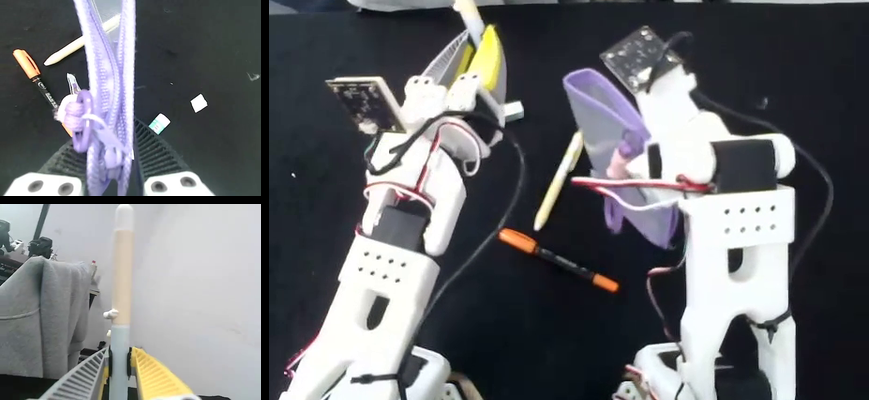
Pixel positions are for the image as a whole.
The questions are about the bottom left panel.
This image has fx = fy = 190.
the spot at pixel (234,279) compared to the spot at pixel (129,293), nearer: The spot at pixel (129,293)
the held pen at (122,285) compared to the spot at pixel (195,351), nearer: The held pen at (122,285)
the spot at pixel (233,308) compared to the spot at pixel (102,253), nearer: The spot at pixel (233,308)
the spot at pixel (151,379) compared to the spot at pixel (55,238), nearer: The spot at pixel (151,379)
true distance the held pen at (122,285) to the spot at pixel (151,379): 7 centimetres
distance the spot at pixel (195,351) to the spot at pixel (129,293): 74 centimetres
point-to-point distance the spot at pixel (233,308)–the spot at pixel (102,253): 123 centimetres
